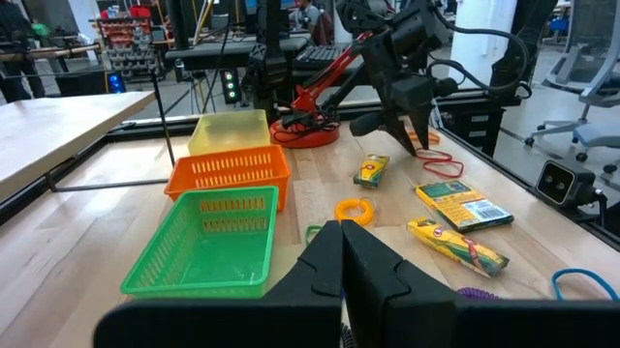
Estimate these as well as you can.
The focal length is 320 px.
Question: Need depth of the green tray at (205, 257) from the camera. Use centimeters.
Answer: 34.5 cm.

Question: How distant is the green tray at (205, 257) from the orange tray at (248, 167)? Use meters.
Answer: 0.169 m.

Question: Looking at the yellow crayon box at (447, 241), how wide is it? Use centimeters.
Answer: 2.5 cm.

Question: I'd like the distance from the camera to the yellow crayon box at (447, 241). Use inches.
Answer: 12.4 in.

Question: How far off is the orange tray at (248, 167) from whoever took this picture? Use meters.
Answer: 0.478 m.

